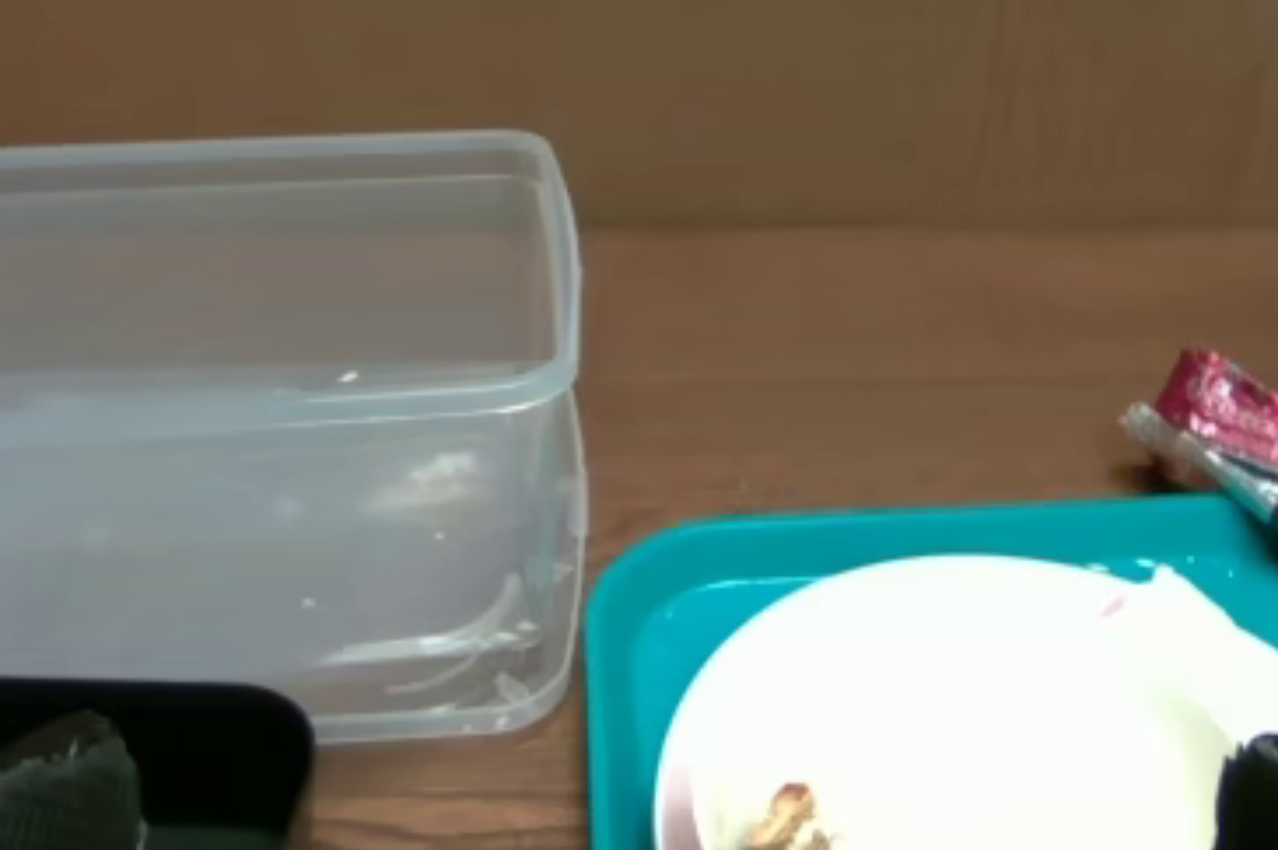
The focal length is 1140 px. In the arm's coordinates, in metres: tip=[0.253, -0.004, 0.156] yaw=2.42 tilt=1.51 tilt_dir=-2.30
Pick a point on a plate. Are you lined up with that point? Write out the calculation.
Plate: pixel (992, 795)
Where the gripper would land if lowered straight down: below the picture
Offset right in the picture ≈ 0.080 m
Offset up in the picture ≈ 0.122 m
Picture right, in the arm's axes = (cos(yaw), sin(yaw)) = (cos(2.42), sin(2.42)) = (-0.751, 0.661)
Picture up, in the arm's axes = (-sin(yaw), cos(yaw)) = (-0.661, -0.751)
Move = offset right * picture right + offset up * picture up = 0.080 * (-0.751, 0.661) + 0.122 * (-0.661, -0.751) = (-0.141, -0.039) m
New position = tip + move = (0.253, -0.004) + (-0.141, -0.039) = (0.112, -0.043) m
Distance to move = sqrt((-0.141)^2 + (-0.039)^2) = 0.146 m
Lined up (within 0.02 m)? 0.146 >= 0.02, so no
